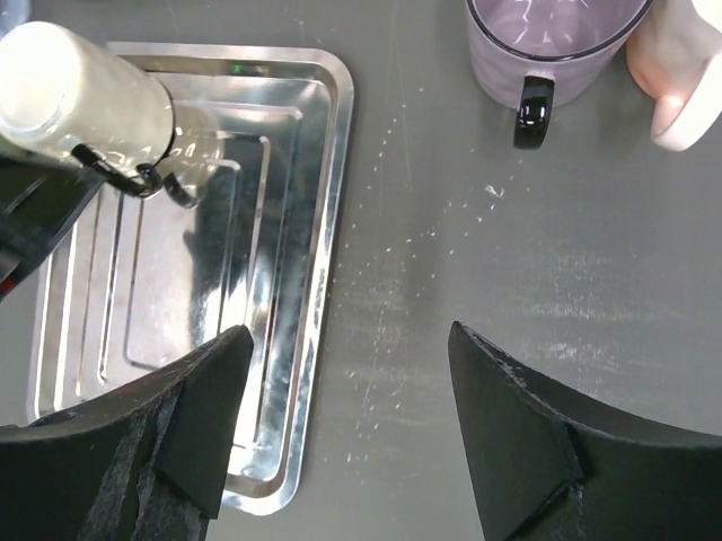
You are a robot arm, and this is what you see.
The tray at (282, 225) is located 200 mm from the end effector's fingertips.
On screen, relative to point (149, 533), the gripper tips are higher.
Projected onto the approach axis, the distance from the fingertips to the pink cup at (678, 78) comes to 144 mm.
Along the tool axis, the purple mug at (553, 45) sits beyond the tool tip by 218 mm.
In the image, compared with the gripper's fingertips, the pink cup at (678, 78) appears higher.
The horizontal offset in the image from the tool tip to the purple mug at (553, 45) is 130 mm right.
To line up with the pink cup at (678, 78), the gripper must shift right.
